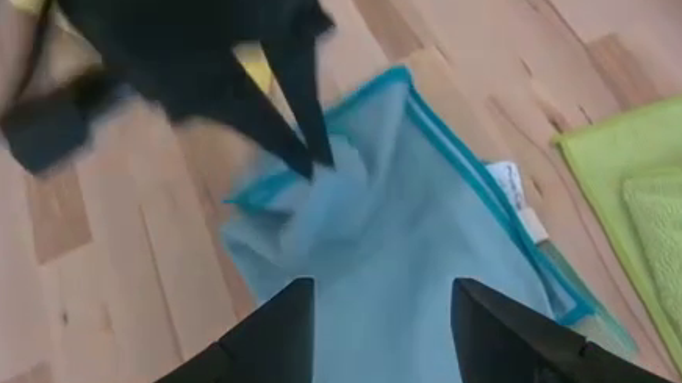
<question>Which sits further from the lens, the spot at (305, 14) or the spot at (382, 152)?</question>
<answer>spot at (382, 152)</answer>
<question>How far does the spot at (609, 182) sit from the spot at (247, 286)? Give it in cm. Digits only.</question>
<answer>24.9</answer>
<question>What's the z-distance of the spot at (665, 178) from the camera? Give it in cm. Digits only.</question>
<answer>31.3</answer>
